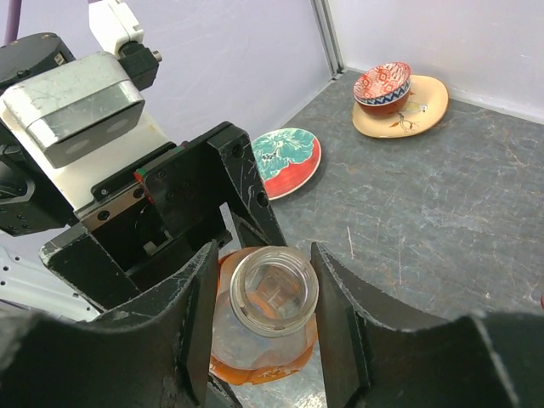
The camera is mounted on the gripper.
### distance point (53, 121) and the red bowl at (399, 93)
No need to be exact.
Just about 66 centimetres.

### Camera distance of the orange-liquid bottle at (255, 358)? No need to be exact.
I'd say 13 centimetres.

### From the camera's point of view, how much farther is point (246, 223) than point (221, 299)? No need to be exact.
Point (246, 223) is 7 centimetres farther back.

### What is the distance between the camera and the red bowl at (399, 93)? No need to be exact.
It's about 66 centimetres away.

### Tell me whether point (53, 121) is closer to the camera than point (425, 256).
Yes.

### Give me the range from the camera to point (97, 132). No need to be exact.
The camera is 14 centimetres from point (97, 132).

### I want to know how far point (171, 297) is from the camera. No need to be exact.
The depth is 9 centimetres.

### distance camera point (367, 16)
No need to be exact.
Close to 76 centimetres.

